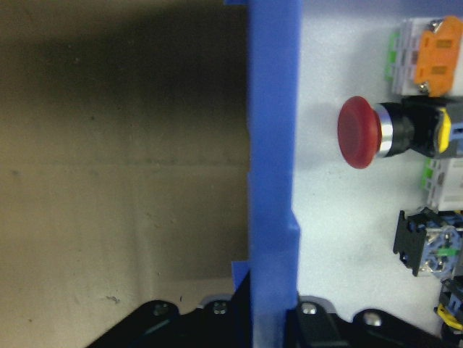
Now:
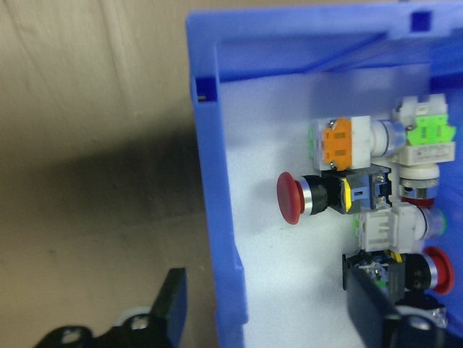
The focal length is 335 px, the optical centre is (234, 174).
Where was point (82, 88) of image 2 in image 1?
out of view
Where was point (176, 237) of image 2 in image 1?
[152, 185]
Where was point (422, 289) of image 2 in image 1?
moved
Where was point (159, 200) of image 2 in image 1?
[140, 142]
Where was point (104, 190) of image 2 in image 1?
[79, 118]
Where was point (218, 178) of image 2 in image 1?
moved
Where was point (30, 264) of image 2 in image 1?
out of view
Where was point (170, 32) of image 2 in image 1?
out of view
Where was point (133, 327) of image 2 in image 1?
on the gripper
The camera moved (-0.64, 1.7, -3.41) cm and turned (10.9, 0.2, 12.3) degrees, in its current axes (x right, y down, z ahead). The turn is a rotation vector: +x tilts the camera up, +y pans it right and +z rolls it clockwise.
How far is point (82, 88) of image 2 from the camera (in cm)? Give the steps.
Match in image 1: out of view, so can't triangulate
Depth ≈ 25.9 cm
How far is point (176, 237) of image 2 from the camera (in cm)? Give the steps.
Match in image 1: (152, 185)
Lens distortion: small
With the camera's turn undone = (152, 185) rotated by (-10.9, -0.2, -12.3) degrees = (160, 268)
Parallax in y = 268 - 237 = 31 px
Pixels from centre = 268 - 174 = 94 px
Depth = (focal length · move down - pixels from centre · move ahead) / parallax = (335 · 1.7 - 94 · (-3.41)) / 31 = (569.5 - (-320.54)) / 31 = 890.04 / 31 = 28.7 cm
